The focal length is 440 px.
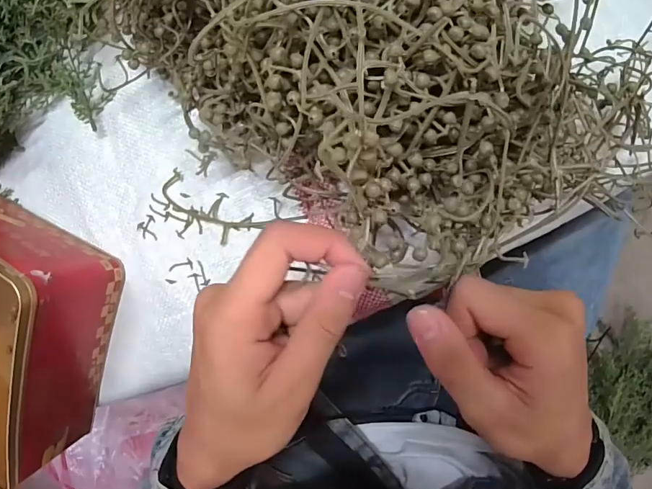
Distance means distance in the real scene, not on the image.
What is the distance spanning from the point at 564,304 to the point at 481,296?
0.047 metres

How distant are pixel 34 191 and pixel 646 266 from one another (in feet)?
4.107

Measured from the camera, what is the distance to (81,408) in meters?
0.318

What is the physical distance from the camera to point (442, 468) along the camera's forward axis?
1.242 ft

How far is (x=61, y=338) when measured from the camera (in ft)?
0.863

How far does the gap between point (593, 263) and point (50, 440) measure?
61.1 cm

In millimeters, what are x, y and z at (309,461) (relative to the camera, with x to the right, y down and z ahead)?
(-13, 211, 394)

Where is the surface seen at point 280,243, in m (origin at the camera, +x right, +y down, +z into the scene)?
(-0.020, -0.001, 0.189)

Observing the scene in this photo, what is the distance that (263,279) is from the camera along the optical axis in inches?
7.29

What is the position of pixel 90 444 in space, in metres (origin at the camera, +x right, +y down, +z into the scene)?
(-0.483, 0.431, 0.767)

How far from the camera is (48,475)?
2.822 feet

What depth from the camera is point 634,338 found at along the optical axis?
0.948 metres

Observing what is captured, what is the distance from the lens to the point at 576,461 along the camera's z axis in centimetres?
21.3

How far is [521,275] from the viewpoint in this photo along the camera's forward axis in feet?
1.596

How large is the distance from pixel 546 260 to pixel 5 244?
21.32 inches

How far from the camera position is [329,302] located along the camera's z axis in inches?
7.42
